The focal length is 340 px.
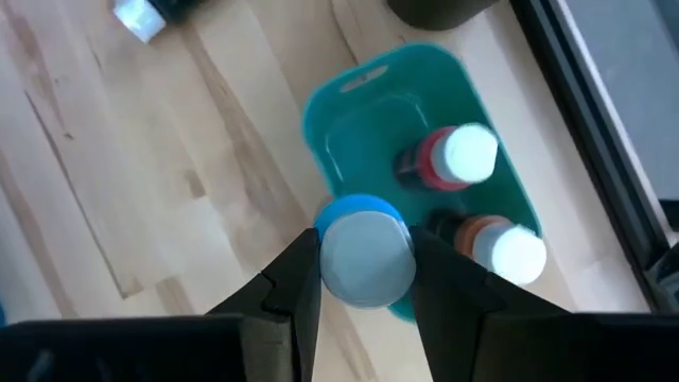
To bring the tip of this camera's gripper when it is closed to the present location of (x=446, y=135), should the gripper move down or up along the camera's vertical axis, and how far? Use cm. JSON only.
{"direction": "up", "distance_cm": 4.5}

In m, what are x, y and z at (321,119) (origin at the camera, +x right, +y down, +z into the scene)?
(-0.011, -0.048, 0.238)

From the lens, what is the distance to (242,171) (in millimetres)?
256

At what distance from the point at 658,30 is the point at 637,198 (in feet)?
0.448

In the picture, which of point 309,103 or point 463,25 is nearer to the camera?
point 309,103

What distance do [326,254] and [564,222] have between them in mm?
252

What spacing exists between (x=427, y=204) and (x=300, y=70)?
0.138 m

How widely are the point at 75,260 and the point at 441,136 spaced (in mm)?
267

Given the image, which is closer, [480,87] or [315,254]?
[315,254]

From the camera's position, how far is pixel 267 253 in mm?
256

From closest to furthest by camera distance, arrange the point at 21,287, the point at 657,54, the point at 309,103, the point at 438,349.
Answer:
the point at 438,349 < the point at 309,103 < the point at 21,287 < the point at 657,54

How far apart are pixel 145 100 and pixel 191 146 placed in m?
0.048

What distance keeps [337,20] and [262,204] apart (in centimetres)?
15.0

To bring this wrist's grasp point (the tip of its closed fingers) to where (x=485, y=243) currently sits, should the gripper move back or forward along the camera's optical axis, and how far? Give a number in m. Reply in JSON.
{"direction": "forward", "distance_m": 0.060}

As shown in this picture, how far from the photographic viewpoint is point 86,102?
0.251m

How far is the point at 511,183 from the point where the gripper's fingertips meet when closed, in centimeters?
13.9

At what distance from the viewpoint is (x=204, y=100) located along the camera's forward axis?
25.6cm

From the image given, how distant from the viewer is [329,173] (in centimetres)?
24.5

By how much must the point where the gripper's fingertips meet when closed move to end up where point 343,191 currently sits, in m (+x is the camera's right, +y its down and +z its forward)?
(-0.007, -0.017, 0.148)

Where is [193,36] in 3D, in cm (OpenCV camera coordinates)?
(-10.8, -11.4, 25.6)

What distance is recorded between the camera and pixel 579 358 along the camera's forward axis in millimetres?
41

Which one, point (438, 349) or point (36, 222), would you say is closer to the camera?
point (438, 349)

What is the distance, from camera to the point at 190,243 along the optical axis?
25.3 cm

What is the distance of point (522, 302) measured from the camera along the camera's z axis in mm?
62

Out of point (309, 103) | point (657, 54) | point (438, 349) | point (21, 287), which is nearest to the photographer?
point (438, 349)

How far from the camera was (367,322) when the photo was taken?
259 mm

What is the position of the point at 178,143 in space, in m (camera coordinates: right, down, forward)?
(-0.118, -0.033, 0.254)
